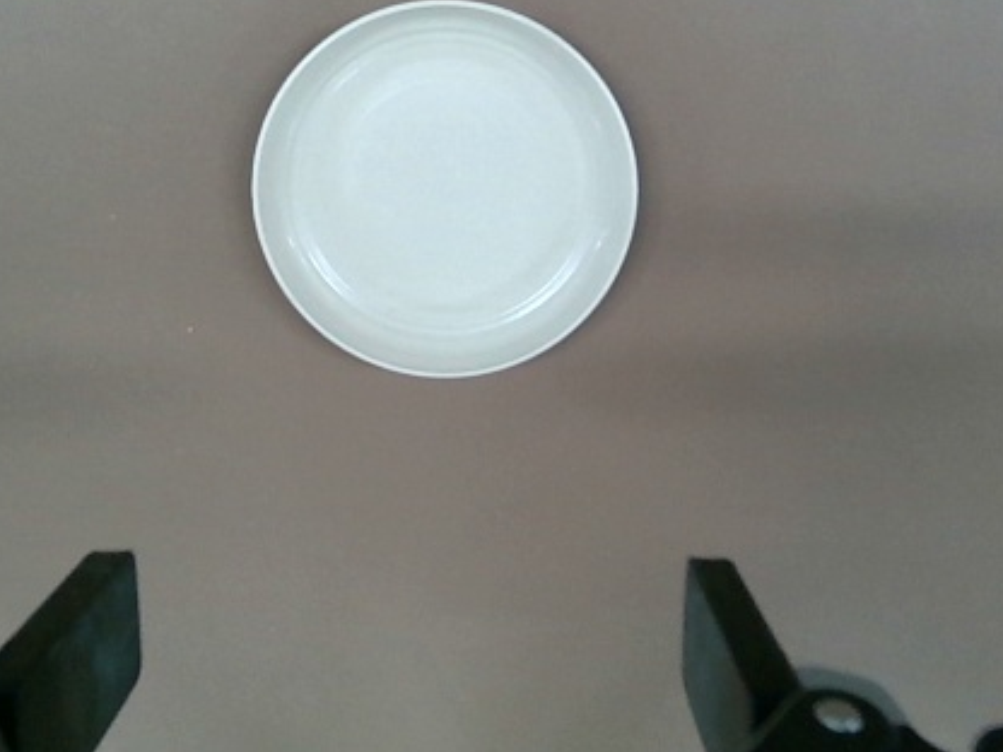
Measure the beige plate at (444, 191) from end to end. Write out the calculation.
Real span ~ 20.0 cm
Edges: (251, 189), (640, 189)
Apparent span = 640 - 251 = 389 px
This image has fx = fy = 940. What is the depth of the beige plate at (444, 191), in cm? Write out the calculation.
Depth = focal length * real span / apparent span = 940 * 20.0 / 389 = 48.3 cm
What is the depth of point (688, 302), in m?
0.519
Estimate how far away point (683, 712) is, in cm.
57.9
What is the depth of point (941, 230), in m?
0.512
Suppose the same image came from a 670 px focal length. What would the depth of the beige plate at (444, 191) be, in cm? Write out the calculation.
Depth = focal length * real span / apparent span = 670 * 20.0 / 389 = 34.4 cm
